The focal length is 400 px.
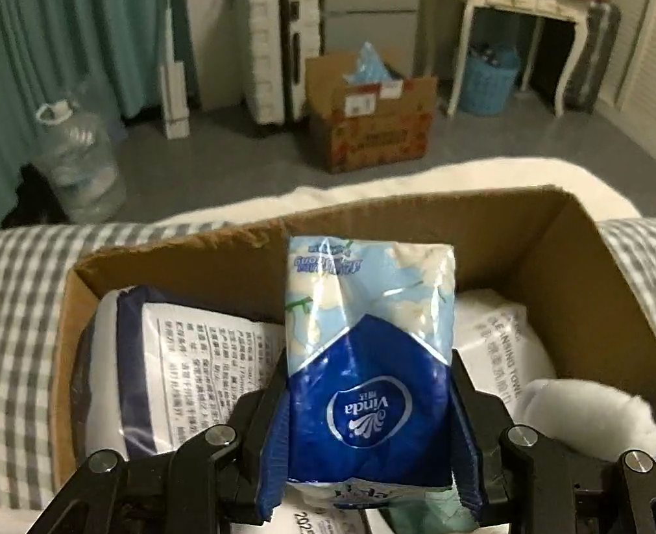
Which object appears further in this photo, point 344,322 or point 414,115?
point 414,115

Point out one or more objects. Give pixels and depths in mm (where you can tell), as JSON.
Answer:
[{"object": "open cardboard box", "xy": [610, 278], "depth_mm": 140}, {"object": "water jug", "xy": [75, 161]}]

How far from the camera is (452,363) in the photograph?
0.351 feet

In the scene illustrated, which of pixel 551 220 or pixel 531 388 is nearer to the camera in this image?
pixel 531 388

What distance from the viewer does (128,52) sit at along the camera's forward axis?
5.015 feet

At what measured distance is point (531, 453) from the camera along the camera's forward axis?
68mm

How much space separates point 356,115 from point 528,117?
111.5 centimetres

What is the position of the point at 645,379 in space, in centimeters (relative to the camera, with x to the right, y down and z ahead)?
(12.9, 4.8, 12.2)

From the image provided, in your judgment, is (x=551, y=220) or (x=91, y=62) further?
(x=91, y=62)

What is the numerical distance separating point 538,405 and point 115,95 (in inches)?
82.05

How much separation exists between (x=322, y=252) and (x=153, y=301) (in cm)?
5.2

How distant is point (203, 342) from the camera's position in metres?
0.109

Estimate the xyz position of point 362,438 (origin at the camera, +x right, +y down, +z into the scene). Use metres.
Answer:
(0.008, 0.044, 0.097)

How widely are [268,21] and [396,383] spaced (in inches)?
57.84

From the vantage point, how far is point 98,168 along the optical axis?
4.038 ft

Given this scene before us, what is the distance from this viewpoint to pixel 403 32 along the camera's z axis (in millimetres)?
1449

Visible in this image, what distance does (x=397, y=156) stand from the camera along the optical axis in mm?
1445

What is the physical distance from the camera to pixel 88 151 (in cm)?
116.1
